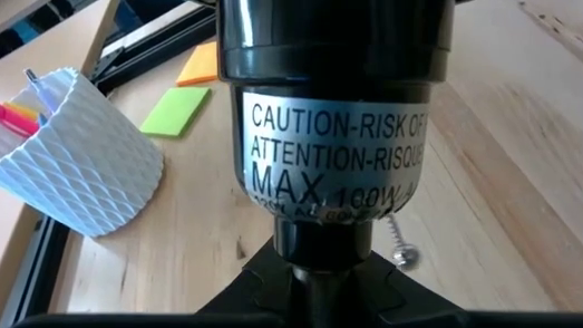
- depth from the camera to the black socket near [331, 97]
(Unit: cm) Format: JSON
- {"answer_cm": 6.1}
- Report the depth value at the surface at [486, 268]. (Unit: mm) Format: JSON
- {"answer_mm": 207}
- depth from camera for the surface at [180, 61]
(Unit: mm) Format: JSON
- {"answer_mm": 524}
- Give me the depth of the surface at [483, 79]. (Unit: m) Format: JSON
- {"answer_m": 0.292}
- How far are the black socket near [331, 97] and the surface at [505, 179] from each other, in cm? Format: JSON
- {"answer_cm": 21.9}
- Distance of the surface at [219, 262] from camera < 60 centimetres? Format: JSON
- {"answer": true}
